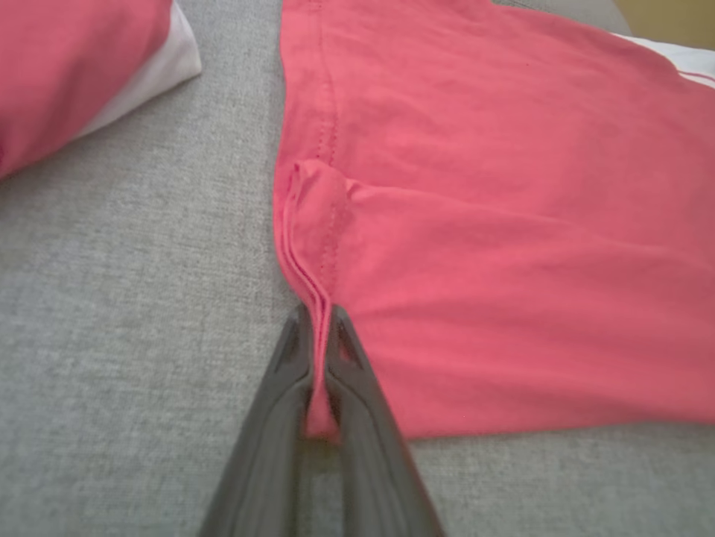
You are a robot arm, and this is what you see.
[request] What's nearer the camera in this picture, point (497,215) or point (104,43)? Tell me briefly.
[reply] Between point (497,215) and point (104,43), the one more in the foreground is point (104,43).
[request] How far from the camera would you say point (251,234) is? Tell me briefly.
[reply] Seen from the camera, point (251,234) lies at a depth of 104mm.
[request] Distance of point (176,273) from the lens? Tell me briefly.
[reply] Point (176,273) appears at a camera distance of 91mm.
